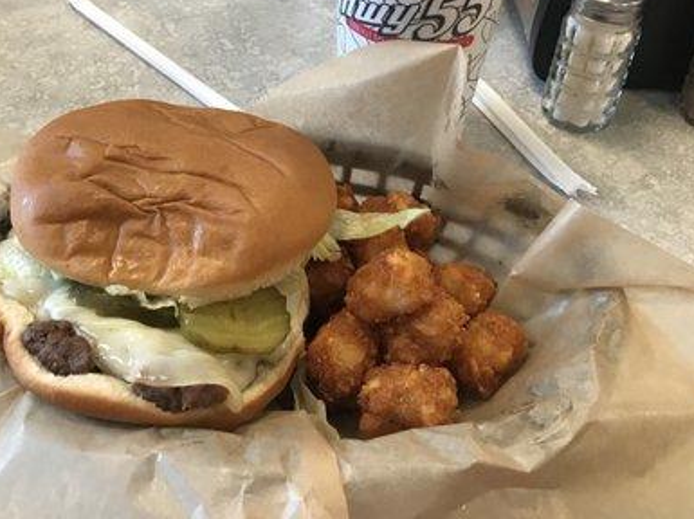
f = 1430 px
Q1. Depth to the top bun at 170,199, please.
A1. approximately 51.2 centimetres

Q2. Depth to the melted white cheese at 137,337, please.
A2. approximately 49.1 centimetres

Q3. Depth to the pile of tater tots at 404,327, please.
A3. approximately 54.0 centimetres

Q4. Depth to the bottom bun at 103,386, please.
A4. approximately 48.2 centimetres

Q5. Depth to the spot at 123,33, please.
A5. approximately 74.5 centimetres

